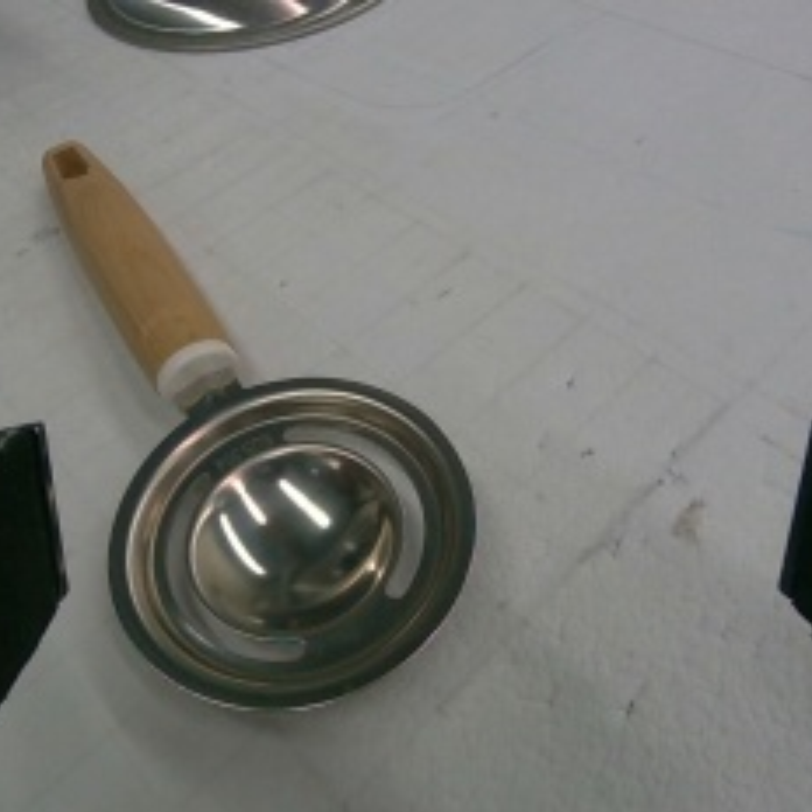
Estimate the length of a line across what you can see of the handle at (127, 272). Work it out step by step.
True size ≈ 2.1 cm
Opposite edges: (99, 290), (168, 249)
Size in pixels = √((168 - 99)² + (290 - 249)²) = 80 px
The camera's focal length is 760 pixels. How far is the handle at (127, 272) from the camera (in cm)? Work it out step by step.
Distance from the camera = focal length · true size / size in pixels = 760 · 2.1 / 80 = 19.9 cm
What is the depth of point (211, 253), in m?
0.223
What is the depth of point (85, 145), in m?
0.267
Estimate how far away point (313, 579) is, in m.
0.149
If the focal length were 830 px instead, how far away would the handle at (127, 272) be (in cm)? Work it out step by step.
Distance from the camera = focal length · true size / size in pixels = 830 · 2.1 / 80 = 21.8 cm
